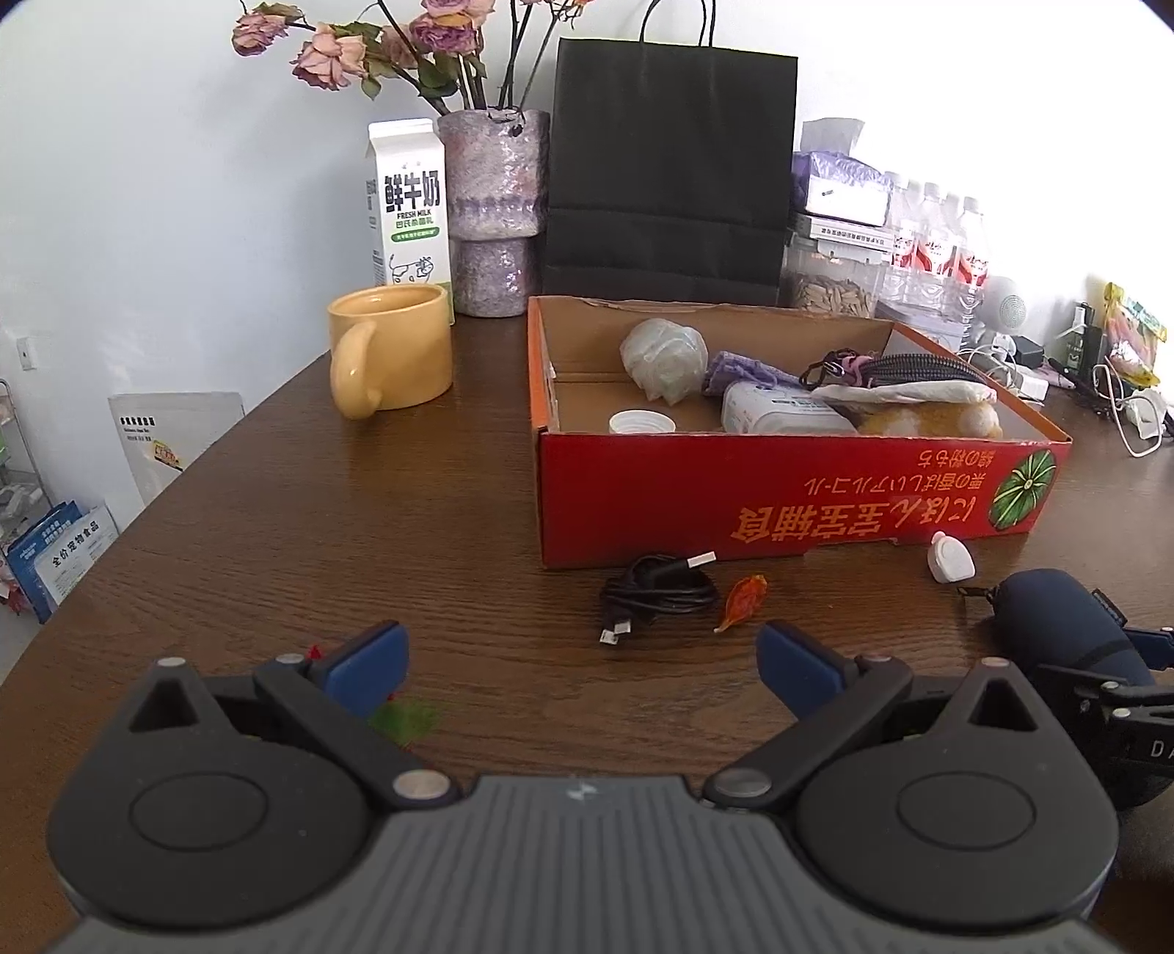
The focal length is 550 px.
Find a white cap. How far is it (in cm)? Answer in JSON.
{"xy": [625, 419], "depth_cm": 34.3}
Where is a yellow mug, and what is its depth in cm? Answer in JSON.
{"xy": [389, 336], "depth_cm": 35.4}
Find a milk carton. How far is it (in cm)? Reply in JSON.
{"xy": [405, 194], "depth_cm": 46.9}
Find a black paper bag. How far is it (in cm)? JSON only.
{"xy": [670, 144], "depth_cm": 47.6}
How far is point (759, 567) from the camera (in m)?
0.251
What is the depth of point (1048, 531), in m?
0.279
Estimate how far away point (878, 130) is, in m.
0.505
